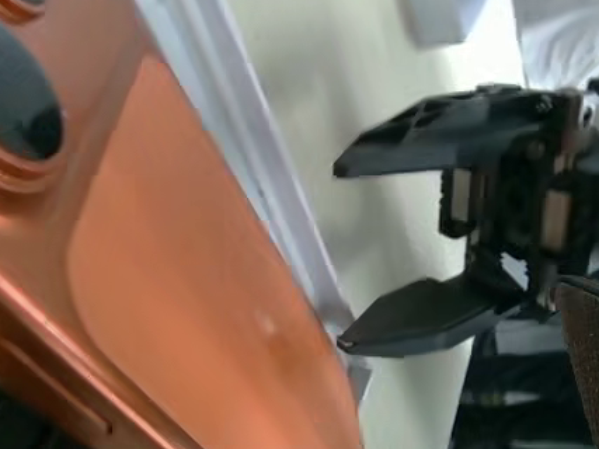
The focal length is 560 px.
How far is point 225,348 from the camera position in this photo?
0.304 ft

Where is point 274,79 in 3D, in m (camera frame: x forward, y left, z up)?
(0.185, 0.008, 0.048)

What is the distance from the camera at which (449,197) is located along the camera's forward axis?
0.198 m

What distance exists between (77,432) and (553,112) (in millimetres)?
162

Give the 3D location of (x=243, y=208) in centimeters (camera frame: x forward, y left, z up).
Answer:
(12.8, 1.3, 0.4)

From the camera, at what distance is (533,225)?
0.179 meters

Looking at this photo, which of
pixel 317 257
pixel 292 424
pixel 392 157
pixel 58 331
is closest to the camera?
pixel 58 331

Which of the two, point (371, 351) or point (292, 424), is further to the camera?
point (371, 351)

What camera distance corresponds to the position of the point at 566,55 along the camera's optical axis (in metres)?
0.935

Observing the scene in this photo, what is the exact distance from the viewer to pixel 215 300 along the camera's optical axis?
0.313ft

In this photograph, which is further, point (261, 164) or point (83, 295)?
point (261, 164)

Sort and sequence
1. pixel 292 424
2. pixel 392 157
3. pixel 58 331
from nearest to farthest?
1. pixel 58 331
2. pixel 292 424
3. pixel 392 157

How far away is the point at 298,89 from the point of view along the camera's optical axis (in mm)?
201

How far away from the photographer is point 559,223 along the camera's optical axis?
171 millimetres

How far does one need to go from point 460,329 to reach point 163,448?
0.130 metres

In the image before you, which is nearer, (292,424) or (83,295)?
(83,295)

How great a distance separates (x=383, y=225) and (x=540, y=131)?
103 mm

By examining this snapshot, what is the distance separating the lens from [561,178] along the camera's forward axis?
170 mm

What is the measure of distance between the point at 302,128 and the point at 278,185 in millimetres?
31

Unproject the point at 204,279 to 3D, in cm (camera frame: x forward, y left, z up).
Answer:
(9.4, 1.6, -0.9)

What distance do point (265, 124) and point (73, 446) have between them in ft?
0.411

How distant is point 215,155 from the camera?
0.394 feet

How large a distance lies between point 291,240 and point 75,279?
130 millimetres
